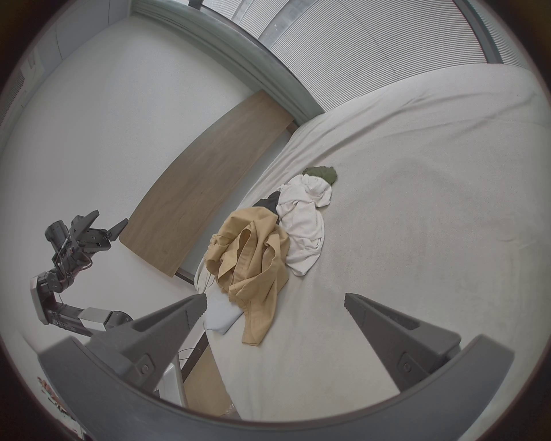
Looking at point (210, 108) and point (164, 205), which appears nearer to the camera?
point (164, 205)

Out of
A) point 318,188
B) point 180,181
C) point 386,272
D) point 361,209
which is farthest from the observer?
point 180,181

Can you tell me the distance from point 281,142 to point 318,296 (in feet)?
3.99

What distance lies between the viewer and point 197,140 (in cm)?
79.9

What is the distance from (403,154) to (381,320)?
37.3 cm

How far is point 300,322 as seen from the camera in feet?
0.74

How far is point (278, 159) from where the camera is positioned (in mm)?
941

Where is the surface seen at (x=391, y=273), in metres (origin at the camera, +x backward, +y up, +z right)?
(-0.171, -0.075, 0.166)

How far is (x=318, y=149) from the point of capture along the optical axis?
0.58 m

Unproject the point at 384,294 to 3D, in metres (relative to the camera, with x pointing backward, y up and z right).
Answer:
(-0.163, -0.101, 0.150)

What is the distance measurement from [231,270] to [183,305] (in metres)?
0.30

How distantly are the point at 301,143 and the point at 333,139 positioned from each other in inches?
11.69

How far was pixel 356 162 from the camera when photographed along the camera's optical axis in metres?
0.36

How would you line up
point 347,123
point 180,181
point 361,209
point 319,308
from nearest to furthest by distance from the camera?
point 319,308 → point 361,209 → point 347,123 → point 180,181

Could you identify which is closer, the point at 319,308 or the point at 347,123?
the point at 319,308

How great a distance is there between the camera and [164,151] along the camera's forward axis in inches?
29.03

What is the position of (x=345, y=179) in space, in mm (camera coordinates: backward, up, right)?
(-362, 110, 186)

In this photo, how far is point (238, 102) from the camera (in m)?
0.98

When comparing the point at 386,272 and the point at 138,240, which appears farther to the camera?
the point at 138,240

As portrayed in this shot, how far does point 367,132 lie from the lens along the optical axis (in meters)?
0.40

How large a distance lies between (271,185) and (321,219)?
445mm

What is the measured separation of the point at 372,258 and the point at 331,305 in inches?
3.85

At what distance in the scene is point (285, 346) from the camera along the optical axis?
0.21 metres
